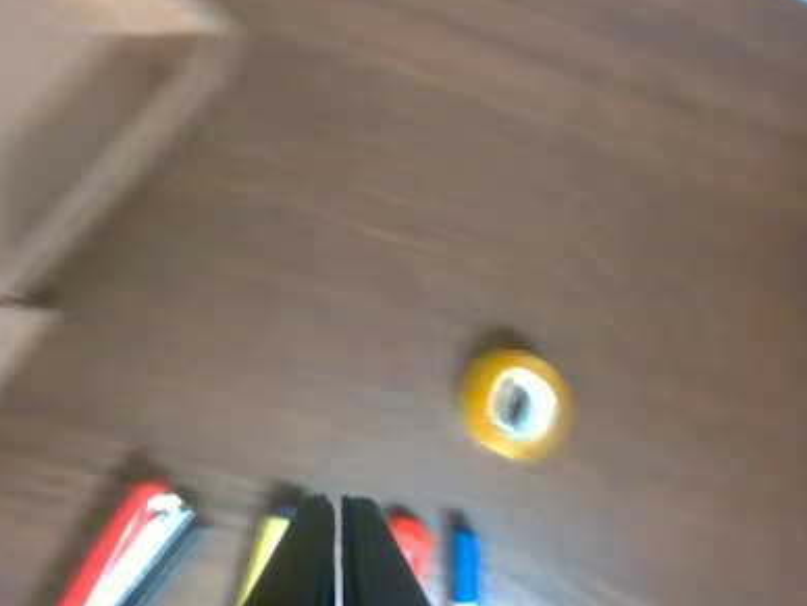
Prompt: is the yellow tape roll seen at (516,390) less than 9 centimetres across
Response: yes

Prompt: To place the yellow tape roll seen at (516,390) at the blue pen seen at (464,598), would a person move it down or up in the picture?
Response: down

